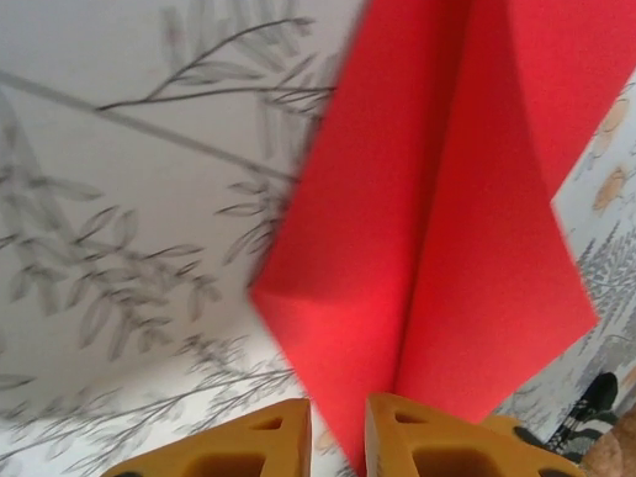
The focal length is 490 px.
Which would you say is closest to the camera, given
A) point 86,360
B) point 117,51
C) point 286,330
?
point 117,51

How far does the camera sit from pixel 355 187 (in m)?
0.097

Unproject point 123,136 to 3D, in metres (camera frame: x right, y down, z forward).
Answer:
(-0.027, -0.014, 0.067)

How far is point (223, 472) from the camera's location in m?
0.073

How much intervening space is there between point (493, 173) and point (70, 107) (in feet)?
0.256

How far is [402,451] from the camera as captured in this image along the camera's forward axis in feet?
0.224

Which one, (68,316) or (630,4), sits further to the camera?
(630,4)

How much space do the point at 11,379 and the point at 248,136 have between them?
0.053 m

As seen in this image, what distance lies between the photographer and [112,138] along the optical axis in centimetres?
6.6

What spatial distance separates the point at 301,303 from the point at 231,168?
38 mm

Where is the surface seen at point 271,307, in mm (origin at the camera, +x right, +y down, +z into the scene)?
(-10, 14, 102)

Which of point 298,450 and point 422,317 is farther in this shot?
point 422,317

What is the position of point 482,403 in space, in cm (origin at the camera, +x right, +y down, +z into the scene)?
(4.4, 4.4, 12.7)

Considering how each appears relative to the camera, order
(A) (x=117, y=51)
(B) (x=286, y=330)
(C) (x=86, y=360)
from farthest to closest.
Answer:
(B) (x=286, y=330), (C) (x=86, y=360), (A) (x=117, y=51)

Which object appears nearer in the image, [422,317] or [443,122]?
[443,122]

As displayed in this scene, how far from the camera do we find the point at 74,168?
2.57 inches

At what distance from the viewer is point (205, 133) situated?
0.242 ft

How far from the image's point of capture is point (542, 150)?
0.131m

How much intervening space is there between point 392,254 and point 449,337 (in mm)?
28

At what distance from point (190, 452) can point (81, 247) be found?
0.111 ft

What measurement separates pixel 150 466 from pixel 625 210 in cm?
21.2

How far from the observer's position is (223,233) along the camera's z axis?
0.280ft

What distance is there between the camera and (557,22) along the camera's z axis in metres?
0.109
